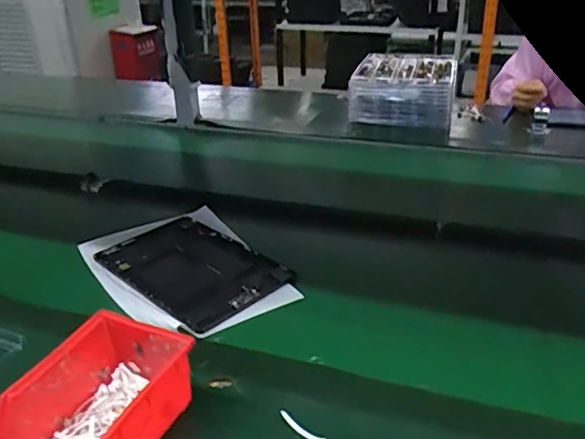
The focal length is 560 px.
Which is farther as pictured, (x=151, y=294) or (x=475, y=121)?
(x=475, y=121)

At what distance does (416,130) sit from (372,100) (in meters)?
0.13

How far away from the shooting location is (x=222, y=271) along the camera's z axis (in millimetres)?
726

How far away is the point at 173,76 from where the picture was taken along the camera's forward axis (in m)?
1.32

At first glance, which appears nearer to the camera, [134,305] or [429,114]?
[134,305]

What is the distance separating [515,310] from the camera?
2.566 feet

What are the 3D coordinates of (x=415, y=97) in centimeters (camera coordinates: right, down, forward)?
(29.2, -28.9, 132.3)

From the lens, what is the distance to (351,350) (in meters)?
0.63

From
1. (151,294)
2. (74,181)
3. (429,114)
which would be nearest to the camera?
(151,294)

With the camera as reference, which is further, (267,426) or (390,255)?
(390,255)

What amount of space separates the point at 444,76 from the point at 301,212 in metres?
0.67

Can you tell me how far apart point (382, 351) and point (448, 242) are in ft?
0.80

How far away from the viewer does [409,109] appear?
1.32 m

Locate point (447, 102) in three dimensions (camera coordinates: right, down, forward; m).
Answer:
(0.363, -0.274, 1.311)

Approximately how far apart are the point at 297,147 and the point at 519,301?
61.0cm

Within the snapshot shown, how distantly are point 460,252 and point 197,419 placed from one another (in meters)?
0.47

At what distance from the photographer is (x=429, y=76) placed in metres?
1.34

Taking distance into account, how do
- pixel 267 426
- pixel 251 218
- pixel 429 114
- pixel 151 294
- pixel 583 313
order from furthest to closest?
pixel 429 114, pixel 251 218, pixel 583 313, pixel 151 294, pixel 267 426

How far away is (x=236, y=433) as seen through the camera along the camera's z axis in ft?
1.59

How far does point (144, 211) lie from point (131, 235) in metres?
0.08

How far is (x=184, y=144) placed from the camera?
4.237ft

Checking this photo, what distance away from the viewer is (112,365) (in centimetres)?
53.5

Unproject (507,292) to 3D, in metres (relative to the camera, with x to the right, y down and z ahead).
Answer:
(0.302, 0.103, 0.785)
